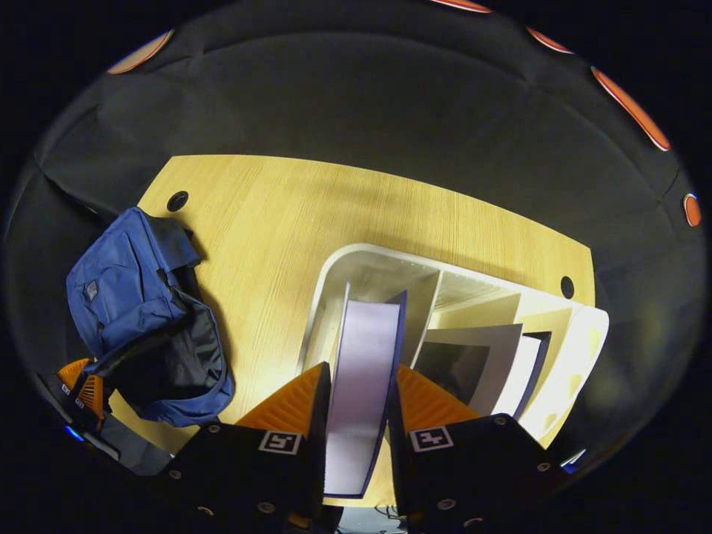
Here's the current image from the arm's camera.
Input: What's the straight distance from pixel (191, 165) over to pixel (477, 384) (cm)? Answer in a sentence.
Output: It comes to 61.5 centimeters.
Input: Between pixel (277, 307) and pixel (506, 219), which is nearer the lens? Answer in a sentence.
Output: The nearer one is pixel (277, 307).
Input: Length of the straight line joining pixel (489, 208) and pixel (506, 219) (cm)? Tell me briefly.
Output: Approximately 4.5 centimeters.
Input: How far is pixel (489, 208) from me, looking through this camera (cm)? Tell me briefly.
Output: Depth: 39.5 centimeters.
